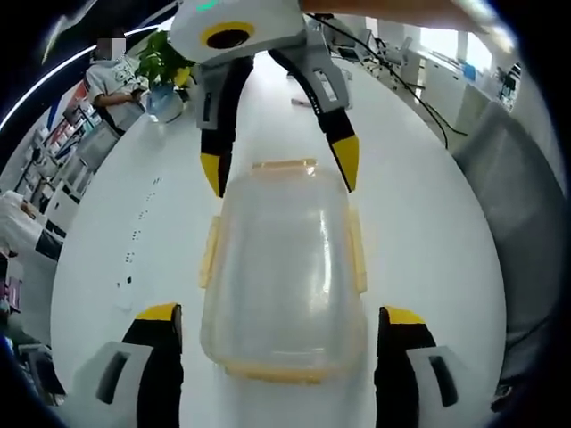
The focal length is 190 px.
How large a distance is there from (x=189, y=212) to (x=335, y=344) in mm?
258

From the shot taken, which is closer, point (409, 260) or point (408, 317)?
point (408, 317)

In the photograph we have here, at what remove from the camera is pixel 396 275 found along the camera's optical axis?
17.1 centimetres

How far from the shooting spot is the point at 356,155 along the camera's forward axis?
131mm

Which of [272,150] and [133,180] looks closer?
[272,150]

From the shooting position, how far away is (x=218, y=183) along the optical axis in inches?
6.64

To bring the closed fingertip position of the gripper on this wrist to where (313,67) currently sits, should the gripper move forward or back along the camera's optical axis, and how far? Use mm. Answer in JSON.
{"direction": "back", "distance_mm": 26}

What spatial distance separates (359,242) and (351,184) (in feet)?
0.255

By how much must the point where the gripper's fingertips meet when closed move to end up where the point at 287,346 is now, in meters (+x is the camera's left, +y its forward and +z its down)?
(-0.007, 0.015, 0.059)

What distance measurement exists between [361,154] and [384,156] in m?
0.039

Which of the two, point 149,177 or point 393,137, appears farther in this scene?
point 149,177

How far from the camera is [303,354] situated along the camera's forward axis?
0.136 meters

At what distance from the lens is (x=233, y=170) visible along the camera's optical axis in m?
0.291

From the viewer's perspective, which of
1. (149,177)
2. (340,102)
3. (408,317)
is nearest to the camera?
(408,317)

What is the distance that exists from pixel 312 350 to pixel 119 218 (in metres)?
0.429

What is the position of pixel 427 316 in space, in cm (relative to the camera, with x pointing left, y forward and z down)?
(-15.8, 13.9, 10.3)

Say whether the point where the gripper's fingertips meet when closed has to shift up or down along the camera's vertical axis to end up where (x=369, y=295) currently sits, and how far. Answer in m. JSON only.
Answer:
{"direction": "down", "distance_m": 0.026}

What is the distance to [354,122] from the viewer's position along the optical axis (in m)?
0.317

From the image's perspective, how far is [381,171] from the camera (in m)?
0.245

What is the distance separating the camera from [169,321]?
76mm

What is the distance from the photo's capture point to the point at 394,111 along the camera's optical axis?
333 millimetres

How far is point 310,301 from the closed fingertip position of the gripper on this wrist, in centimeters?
5.2

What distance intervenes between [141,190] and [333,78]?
413 mm

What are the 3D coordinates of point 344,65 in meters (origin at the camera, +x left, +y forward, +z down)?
(-0.269, 0.574, -0.671)

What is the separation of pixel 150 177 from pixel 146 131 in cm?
38.9

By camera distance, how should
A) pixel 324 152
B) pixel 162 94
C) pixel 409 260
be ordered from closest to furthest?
pixel 409 260, pixel 324 152, pixel 162 94

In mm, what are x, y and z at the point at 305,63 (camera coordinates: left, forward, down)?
(-16, 97, -110)
